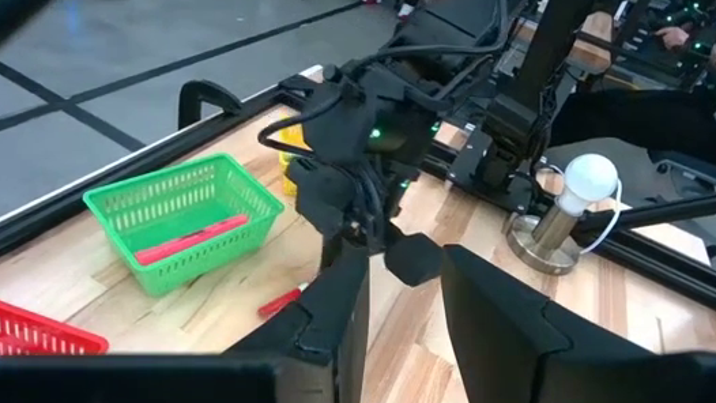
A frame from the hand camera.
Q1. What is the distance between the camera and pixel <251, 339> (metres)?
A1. 0.063 m

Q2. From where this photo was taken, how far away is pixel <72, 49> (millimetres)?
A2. 2415 mm

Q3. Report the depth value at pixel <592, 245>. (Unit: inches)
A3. 23.0 in

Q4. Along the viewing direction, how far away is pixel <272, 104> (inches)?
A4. 28.2 in

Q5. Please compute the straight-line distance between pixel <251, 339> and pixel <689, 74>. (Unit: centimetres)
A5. 228.5 cm

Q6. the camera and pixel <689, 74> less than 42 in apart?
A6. no

